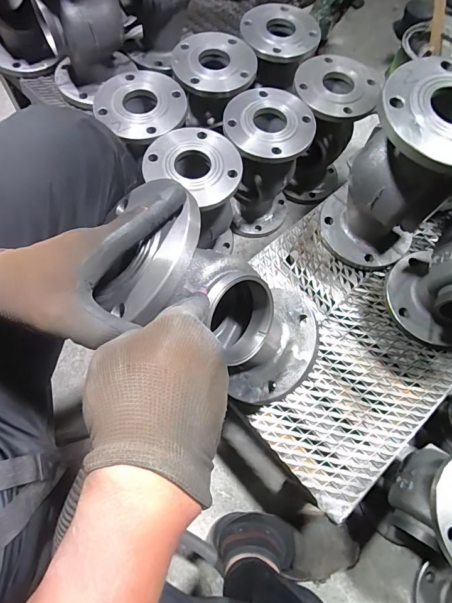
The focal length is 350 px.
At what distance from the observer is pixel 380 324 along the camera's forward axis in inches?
24.46

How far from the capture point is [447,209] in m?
0.70

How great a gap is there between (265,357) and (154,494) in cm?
32.2

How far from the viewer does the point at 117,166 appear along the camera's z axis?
36.3cm

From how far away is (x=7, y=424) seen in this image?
37.3cm

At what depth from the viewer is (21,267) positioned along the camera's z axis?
259mm

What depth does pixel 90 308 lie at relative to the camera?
260mm

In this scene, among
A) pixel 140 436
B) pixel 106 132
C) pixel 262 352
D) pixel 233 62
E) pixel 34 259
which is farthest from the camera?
pixel 233 62

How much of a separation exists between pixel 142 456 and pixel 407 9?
5.172 feet

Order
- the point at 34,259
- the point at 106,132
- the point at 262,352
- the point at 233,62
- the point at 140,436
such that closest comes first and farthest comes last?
the point at 140,436 → the point at 34,259 → the point at 106,132 → the point at 262,352 → the point at 233,62

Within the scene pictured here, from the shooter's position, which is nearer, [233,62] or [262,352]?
[262,352]

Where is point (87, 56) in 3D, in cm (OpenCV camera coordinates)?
(-27.2, -48.2, 68.7)

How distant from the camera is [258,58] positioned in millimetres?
769

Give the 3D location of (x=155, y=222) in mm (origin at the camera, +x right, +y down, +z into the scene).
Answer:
(-59, -66, 291)

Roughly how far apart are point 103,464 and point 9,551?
220 millimetres

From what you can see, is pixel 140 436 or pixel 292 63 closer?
pixel 140 436

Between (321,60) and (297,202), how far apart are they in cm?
31.0

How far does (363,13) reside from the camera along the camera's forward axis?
1.30m

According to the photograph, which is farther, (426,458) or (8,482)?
(426,458)

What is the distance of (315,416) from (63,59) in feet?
2.92

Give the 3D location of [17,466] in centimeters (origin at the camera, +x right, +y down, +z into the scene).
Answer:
(-19.5, 15.4, 32.7)

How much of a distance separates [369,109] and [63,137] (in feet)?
2.01

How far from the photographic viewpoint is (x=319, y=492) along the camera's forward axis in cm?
51.5
